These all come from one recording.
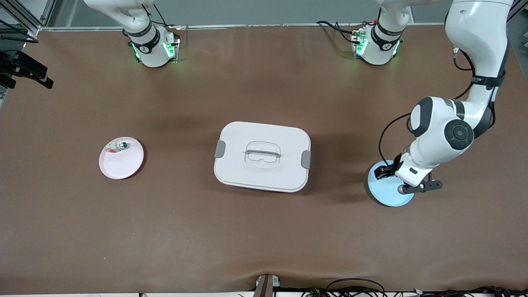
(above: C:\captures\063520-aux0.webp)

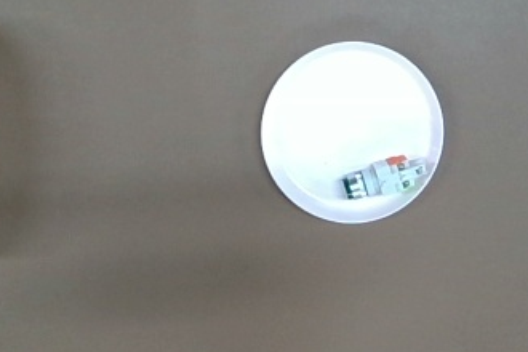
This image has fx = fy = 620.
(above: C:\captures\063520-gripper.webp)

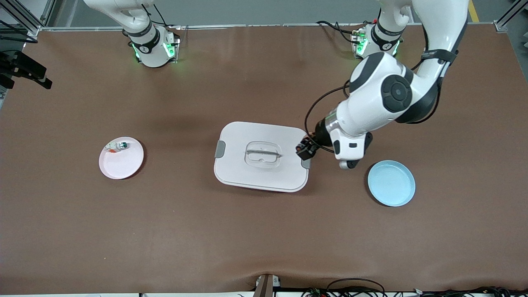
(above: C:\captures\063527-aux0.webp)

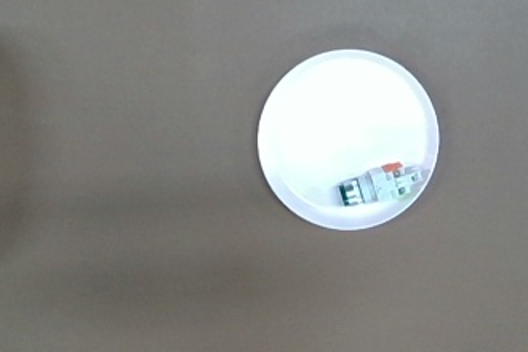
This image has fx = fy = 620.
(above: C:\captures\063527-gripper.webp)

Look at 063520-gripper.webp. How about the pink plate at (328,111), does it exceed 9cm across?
yes

